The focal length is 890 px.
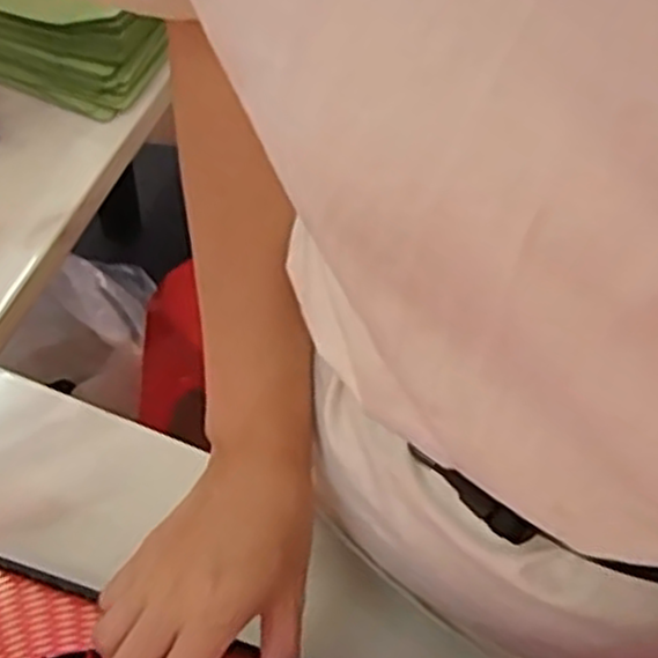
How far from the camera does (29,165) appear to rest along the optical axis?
70.3cm

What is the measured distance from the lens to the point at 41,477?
1.854 ft

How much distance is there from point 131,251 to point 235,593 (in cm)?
128.7

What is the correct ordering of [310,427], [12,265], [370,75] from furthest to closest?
[12,265]
[310,427]
[370,75]

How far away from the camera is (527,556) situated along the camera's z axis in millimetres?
366

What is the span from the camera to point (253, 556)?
411 millimetres

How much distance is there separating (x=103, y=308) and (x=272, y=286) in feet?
2.66

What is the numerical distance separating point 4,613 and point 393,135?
36.0cm

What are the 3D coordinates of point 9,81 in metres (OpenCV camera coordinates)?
(-0.279, -0.217, 0.740)

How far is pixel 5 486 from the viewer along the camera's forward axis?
1.827ft

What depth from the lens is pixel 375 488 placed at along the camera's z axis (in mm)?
399

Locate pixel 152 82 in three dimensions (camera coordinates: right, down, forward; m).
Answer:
(-0.154, -0.214, 0.748)

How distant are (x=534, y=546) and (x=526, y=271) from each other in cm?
17.4

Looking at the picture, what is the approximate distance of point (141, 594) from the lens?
1.359ft

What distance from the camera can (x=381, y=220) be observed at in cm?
22.9

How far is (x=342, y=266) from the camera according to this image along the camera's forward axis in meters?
0.26

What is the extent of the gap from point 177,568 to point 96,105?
0.46 metres

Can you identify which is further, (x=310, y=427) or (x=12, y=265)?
(x=12, y=265)

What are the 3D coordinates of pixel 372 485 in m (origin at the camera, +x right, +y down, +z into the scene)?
(0.017, 0.067, 0.400)

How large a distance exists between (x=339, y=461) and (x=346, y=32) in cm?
25.5

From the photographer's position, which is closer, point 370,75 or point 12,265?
point 370,75

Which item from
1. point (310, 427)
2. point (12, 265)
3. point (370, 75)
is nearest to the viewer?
point (370, 75)
